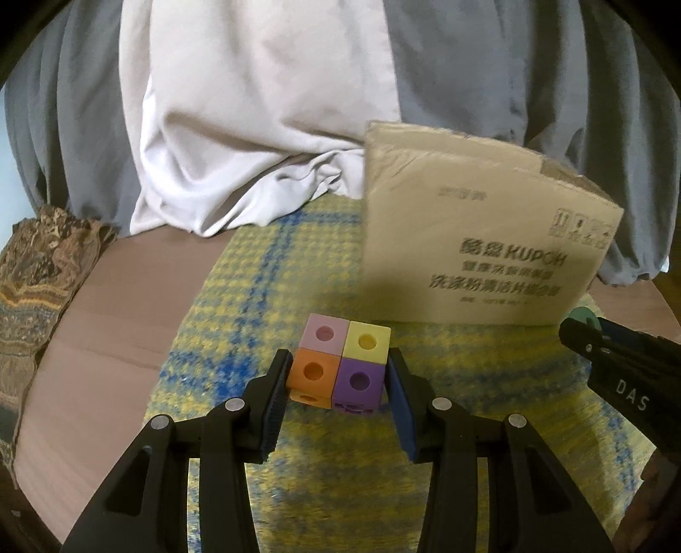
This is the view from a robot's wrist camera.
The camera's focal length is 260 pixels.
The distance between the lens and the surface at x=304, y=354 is 11.0 cm.
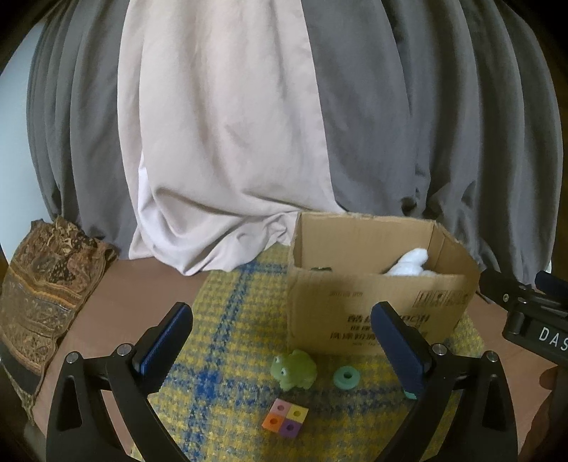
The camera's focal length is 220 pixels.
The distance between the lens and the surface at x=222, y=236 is 46.0 cm.
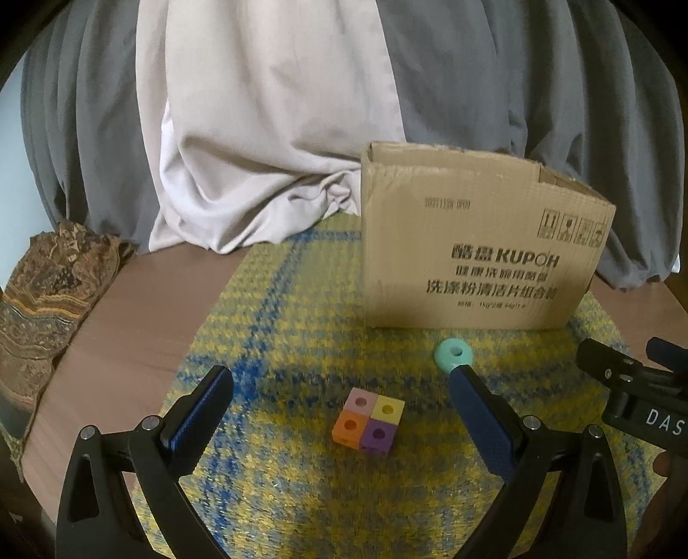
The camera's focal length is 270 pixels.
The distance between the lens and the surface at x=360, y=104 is 32.9 cm.
